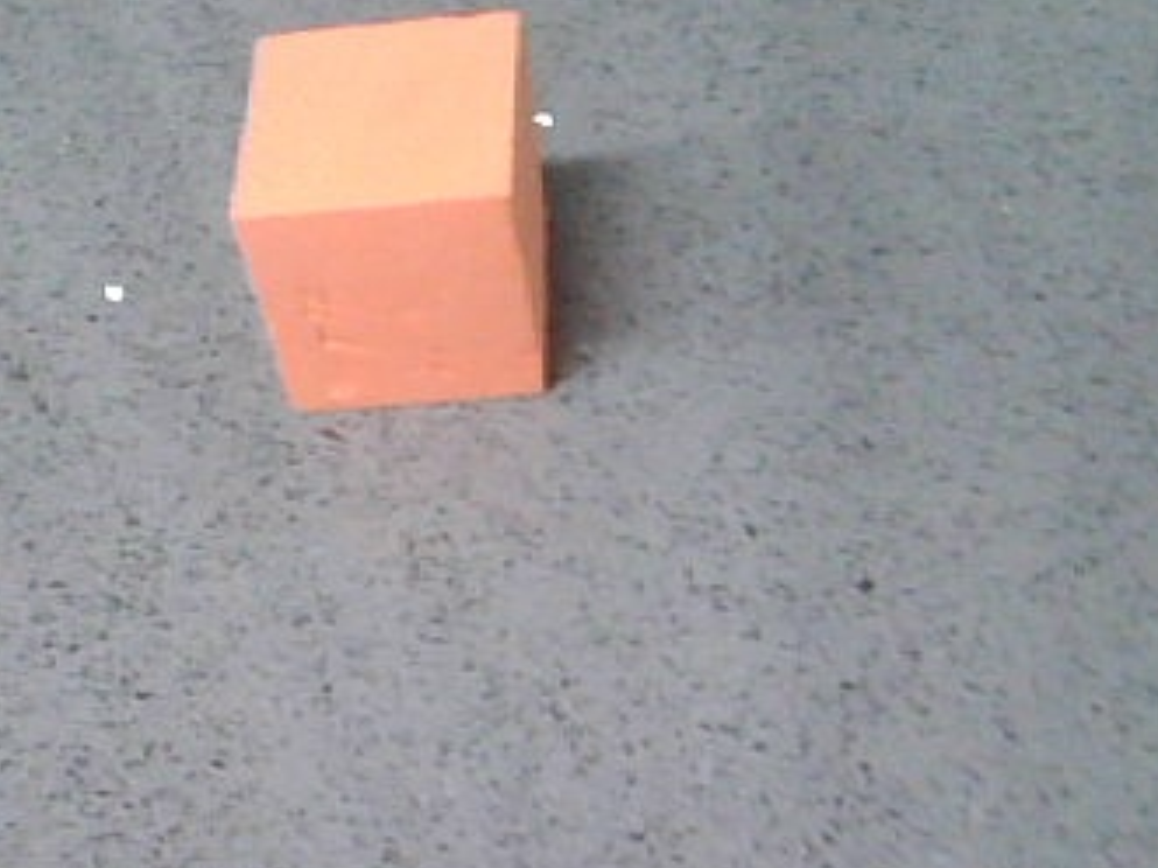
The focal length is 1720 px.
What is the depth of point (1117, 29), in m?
0.43
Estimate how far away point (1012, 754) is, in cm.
33.0
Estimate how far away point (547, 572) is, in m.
0.37
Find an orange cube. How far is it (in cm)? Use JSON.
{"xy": [393, 152], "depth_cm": 36.2}
